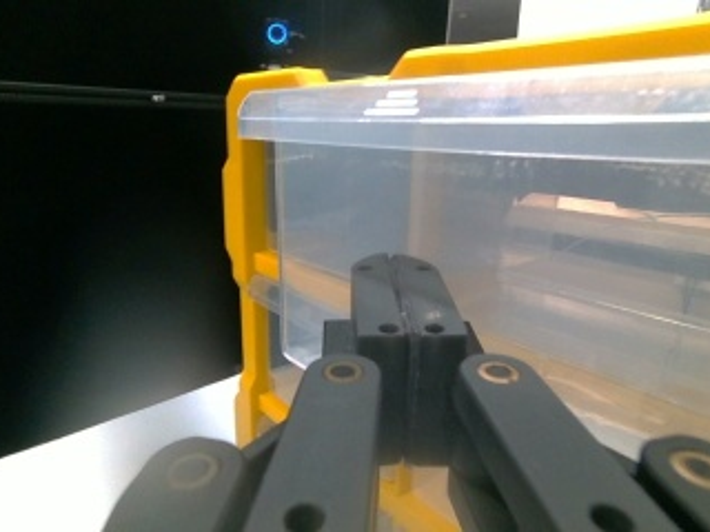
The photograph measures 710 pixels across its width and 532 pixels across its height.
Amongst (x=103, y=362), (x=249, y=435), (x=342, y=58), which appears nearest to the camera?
(x=249, y=435)

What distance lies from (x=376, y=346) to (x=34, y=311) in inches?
50.17

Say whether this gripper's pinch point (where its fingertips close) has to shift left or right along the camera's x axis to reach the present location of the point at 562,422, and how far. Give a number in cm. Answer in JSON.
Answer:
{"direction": "right", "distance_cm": 1.9}

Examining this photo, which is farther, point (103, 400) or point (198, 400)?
point (103, 400)

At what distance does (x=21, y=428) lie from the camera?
113.8cm

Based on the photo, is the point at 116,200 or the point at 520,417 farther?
the point at 116,200

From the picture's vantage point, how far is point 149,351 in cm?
132.2

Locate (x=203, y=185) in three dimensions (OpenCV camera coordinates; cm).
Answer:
(-42.7, -22.8, 134.8)

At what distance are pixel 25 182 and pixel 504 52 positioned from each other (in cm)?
119.3

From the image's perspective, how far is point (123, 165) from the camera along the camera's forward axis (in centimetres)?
118.7

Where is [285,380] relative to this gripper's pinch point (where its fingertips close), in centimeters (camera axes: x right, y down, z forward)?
(-5.1, 6.6, 19.2)

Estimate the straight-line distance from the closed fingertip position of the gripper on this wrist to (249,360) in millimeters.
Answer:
220

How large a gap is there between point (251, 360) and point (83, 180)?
40.84 inches

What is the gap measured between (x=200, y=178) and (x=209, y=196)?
0.183 ft

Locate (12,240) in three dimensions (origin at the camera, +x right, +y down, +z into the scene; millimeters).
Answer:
(-761, -57, 1051)

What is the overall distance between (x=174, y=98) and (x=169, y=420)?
1.001m

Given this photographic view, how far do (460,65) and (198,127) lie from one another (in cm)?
127.6

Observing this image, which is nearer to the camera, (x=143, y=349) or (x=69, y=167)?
(x=69, y=167)

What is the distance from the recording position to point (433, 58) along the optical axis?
168mm

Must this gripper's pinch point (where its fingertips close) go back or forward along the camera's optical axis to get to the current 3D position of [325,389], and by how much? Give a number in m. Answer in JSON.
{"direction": "back", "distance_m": 0.045}

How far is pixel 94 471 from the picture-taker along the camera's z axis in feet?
1.346

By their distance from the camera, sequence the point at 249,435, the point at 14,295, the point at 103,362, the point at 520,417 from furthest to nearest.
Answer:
the point at 103,362 > the point at 14,295 > the point at 249,435 > the point at 520,417

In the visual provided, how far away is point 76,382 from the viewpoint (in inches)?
47.38

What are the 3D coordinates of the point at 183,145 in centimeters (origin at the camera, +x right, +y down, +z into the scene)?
(-46.2, -32.5, 128.7)

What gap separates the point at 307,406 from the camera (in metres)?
0.063

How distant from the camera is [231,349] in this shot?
4.949 ft

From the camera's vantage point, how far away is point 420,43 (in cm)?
151.9
